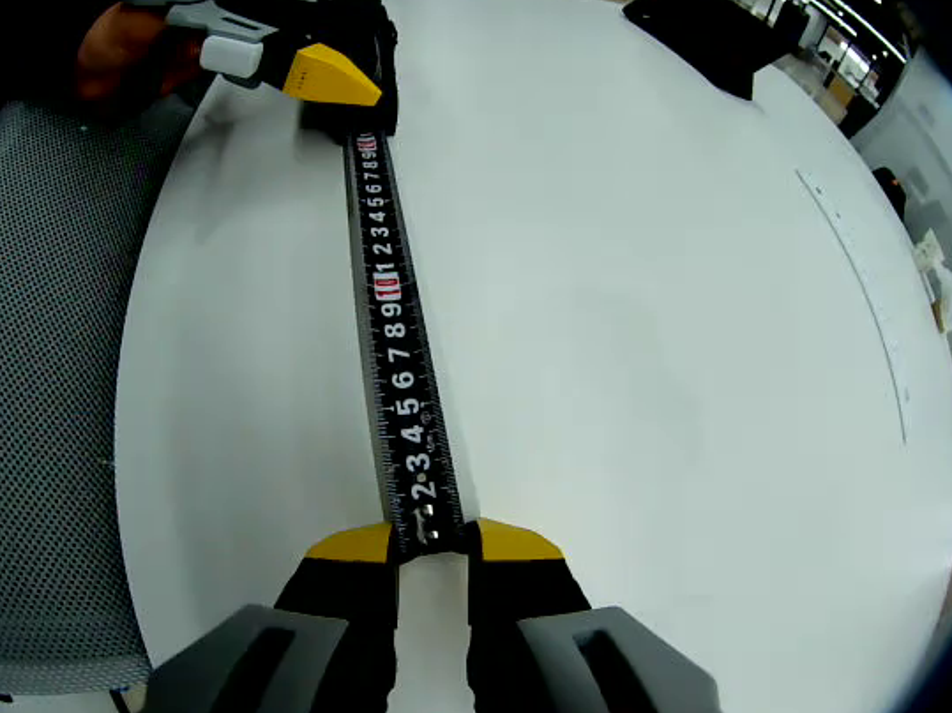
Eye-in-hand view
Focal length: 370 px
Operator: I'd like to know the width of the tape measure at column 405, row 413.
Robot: Around 0.023 m
